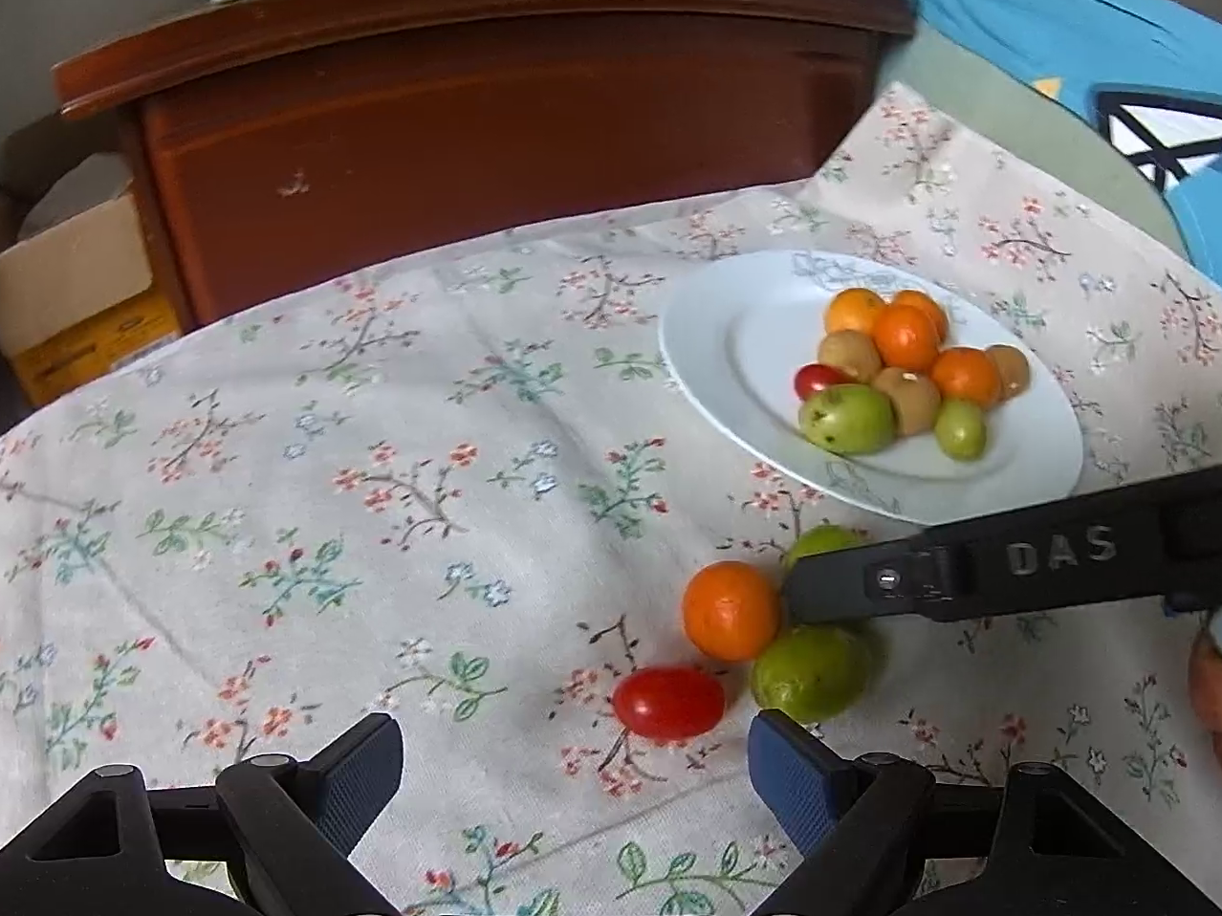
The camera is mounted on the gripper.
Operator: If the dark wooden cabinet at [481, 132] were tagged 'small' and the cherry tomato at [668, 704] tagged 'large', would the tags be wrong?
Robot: yes
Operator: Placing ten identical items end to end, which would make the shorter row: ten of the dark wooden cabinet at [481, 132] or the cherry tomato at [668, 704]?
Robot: the cherry tomato
